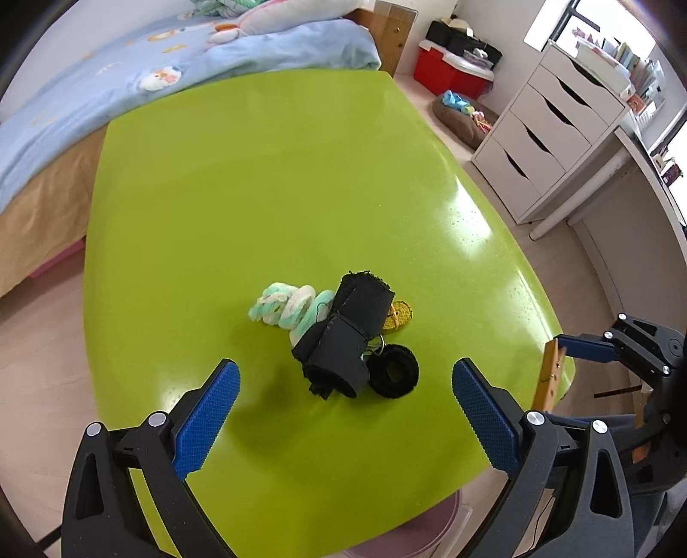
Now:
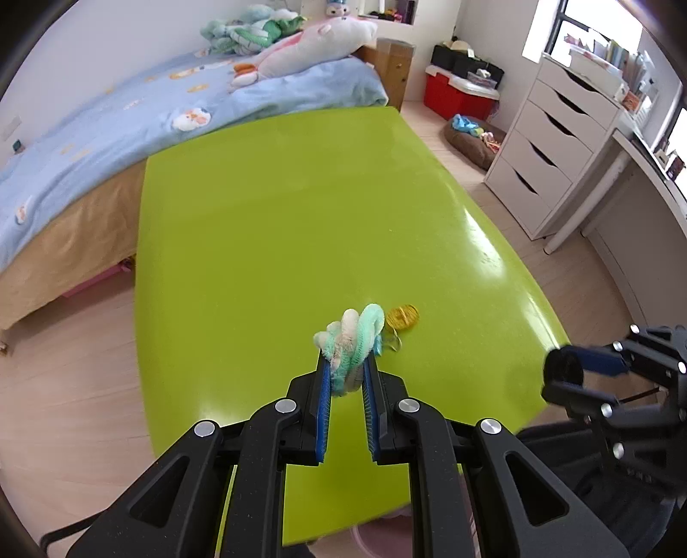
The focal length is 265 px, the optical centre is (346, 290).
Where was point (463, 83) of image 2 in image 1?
[457, 60]
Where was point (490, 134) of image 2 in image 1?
[481, 114]
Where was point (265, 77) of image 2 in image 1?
[246, 34]
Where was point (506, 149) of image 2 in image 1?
[498, 130]
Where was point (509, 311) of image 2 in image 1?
[509, 309]
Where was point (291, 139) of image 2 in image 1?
[268, 98]
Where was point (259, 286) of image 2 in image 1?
[216, 272]
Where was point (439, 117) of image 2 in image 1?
[428, 92]
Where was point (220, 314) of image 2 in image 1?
[171, 307]
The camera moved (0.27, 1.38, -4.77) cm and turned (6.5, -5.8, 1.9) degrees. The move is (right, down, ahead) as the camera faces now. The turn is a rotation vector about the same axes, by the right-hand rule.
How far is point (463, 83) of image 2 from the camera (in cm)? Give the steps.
Match in image 1: (457, 60)
Lens distortion: too large to triangulate
Estimated depth ~ 102.8 cm
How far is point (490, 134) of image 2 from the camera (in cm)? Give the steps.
Match in image 1: (481, 114)
Lens distortion: too large to triangulate
Estimated depth ~ 108.2 cm
